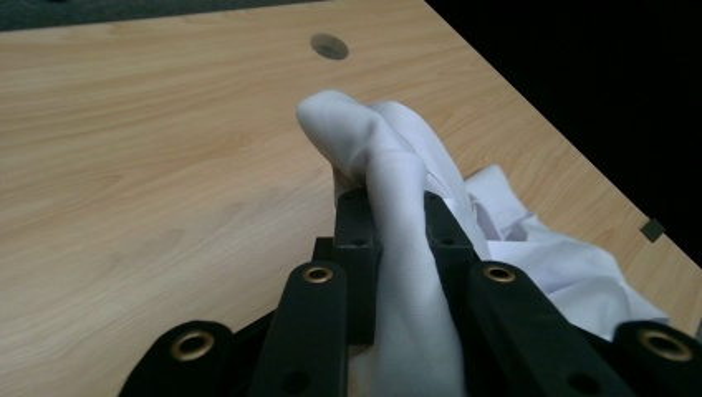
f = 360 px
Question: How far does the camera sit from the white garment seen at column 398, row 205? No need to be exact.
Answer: 9 centimetres

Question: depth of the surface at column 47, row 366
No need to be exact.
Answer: 20 centimetres

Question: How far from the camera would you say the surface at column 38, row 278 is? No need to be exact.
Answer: 22 centimetres

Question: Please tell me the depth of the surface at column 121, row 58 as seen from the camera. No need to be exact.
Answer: 33 centimetres

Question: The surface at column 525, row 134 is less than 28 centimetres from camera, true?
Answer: No

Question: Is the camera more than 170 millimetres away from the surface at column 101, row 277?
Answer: Yes

